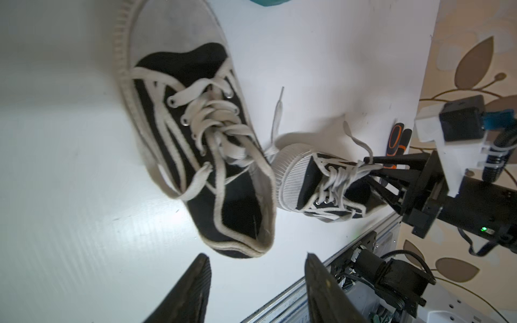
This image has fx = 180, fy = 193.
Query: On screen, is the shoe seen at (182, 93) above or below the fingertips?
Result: above
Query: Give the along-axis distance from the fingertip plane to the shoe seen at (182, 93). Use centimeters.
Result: 8.1 centimetres
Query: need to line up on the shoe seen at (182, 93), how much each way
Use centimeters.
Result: 5.7 centimetres to the left; 6.9 centimetres up
